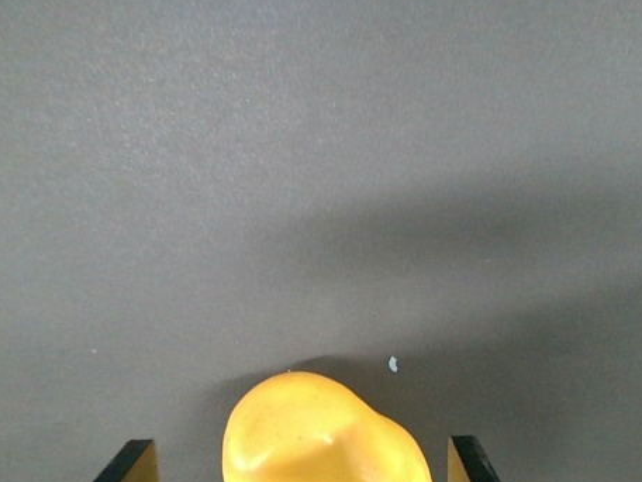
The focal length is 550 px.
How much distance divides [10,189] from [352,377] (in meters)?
0.160

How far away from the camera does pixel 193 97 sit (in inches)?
8.56

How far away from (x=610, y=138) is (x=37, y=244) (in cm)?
23.5

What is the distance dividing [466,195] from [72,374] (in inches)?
7.19

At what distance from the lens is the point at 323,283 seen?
8.84 inches

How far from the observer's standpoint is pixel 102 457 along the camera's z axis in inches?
9.43

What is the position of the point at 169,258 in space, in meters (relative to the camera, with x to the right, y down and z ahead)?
(-0.062, 0.007, 0.226)

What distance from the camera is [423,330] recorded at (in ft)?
0.739

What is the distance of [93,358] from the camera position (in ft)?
0.766

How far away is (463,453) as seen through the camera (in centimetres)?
13.4

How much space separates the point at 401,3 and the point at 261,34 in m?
0.055

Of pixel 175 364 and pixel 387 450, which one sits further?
pixel 175 364

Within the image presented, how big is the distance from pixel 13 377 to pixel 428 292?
0.182 metres

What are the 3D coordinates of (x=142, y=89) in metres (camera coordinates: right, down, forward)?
(-0.069, -0.059, 0.218)

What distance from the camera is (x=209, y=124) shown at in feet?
0.716

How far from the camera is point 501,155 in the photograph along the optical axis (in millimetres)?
214

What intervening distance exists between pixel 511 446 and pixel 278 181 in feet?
0.497

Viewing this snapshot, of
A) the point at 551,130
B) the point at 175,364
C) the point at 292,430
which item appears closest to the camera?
the point at 292,430

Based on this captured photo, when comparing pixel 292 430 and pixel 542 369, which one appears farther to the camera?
pixel 542 369

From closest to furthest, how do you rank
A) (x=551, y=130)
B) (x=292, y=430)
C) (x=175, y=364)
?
(x=292, y=430)
(x=551, y=130)
(x=175, y=364)

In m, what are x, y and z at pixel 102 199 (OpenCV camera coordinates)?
(-0.088, -0.017, 0.224)

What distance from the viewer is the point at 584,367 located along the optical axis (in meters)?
0.224
